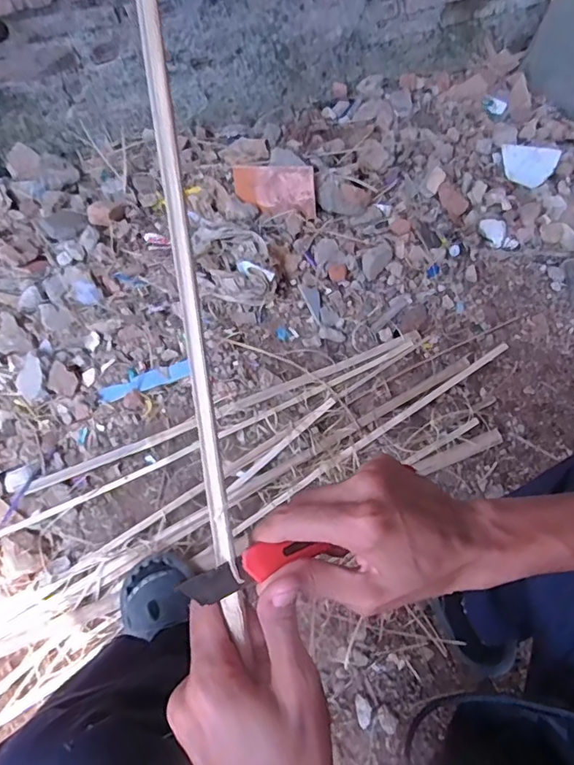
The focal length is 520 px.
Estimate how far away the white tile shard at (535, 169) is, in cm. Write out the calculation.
Edges: (501, 153), (561, 153)
Real size ~ 17.0 cm
Apparent size = 561 - 501 = 60 px
Distance = focal length * real size / apparent size = 520 * 17.0 / 60 = 147.3 cm
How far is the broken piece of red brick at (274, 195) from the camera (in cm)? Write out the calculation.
Edges: (235, 191), (314, 191)
Real size ~ 19.7 cm
Apparent size = 314 - 235 = 79 px
Distance = focal length * real size / apparent size = 520 * 19.7 / 79 = 129.7 cm
